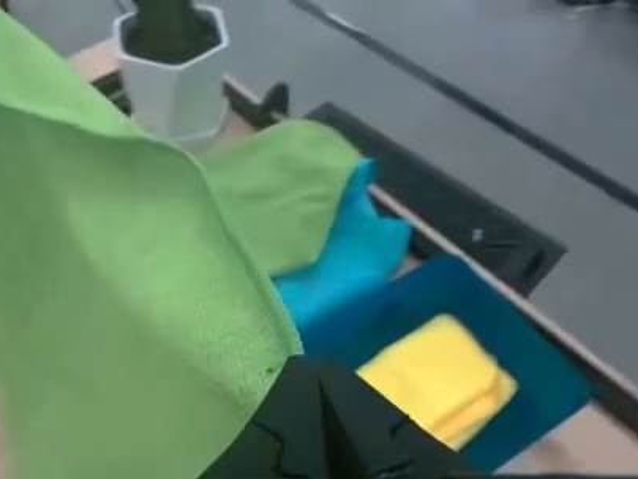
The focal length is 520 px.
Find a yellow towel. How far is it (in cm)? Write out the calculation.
Pixel: (435, 372)
Endpoints: (401, 339), (483, 422)
Size in the image = √((483 − 401)² + (422 − 339)²) = 117 px
Physical size ≈ 10.4 cm
Depth = focal length × physical size / size in the image = 520 × 10.4 / 117 = 46.2 cm
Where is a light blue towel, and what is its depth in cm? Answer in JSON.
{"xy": [360, 258], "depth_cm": 57.7}
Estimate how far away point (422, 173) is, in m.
1.026
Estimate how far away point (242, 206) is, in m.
0.630
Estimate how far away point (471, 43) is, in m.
2.292
